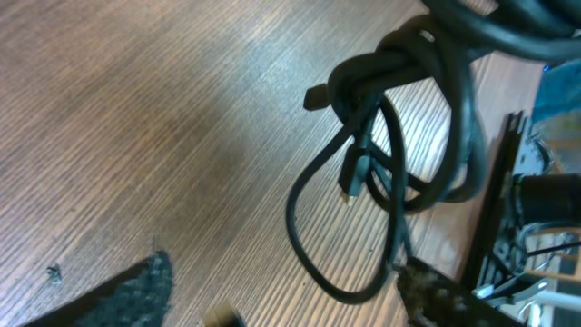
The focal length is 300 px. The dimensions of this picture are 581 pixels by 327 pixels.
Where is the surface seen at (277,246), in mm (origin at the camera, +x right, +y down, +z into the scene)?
(-11, 66, 235)

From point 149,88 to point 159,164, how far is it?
0.173 ft

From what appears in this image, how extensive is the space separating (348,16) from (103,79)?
0.24 metres

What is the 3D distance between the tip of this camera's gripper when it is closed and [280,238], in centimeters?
14.5

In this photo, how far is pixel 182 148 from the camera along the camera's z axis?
0.21 m

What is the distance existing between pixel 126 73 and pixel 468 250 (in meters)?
0.41

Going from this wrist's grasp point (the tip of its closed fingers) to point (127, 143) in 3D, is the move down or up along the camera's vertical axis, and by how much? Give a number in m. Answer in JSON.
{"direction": "up", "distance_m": 0.048}

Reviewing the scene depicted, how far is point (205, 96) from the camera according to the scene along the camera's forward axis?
21.9 centimetres

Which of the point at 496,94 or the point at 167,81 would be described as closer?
the point at 167,81

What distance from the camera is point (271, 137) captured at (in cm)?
24.3

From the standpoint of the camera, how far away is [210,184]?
0.21 m

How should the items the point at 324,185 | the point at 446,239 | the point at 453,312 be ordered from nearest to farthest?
1. the point at 453,312
2. the point at 324,185
3. the point at 446,239

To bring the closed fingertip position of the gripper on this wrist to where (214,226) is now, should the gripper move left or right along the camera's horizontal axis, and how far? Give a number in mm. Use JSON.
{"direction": "left", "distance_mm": 54}

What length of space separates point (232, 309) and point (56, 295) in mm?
107

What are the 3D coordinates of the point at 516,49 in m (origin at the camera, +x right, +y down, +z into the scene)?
(0.052, -0.027, 0.067)

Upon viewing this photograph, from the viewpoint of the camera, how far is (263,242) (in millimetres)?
230

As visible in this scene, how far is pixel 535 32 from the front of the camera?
0.07 metres

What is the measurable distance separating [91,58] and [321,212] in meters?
0.20

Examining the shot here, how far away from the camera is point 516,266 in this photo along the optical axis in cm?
36.0

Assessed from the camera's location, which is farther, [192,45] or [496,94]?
[496,94]

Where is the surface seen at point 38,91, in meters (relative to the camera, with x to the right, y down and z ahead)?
(-0.147, -0.043, 0.170)

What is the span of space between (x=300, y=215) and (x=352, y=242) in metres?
0.06

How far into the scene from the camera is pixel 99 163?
18.1cm

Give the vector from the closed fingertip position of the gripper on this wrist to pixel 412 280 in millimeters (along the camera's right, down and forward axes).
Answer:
(37, 1, -9)

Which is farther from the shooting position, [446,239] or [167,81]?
[446,239]

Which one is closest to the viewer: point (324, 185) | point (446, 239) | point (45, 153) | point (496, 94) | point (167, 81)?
point (45, 153)

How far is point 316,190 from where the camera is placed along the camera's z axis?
0.26 m
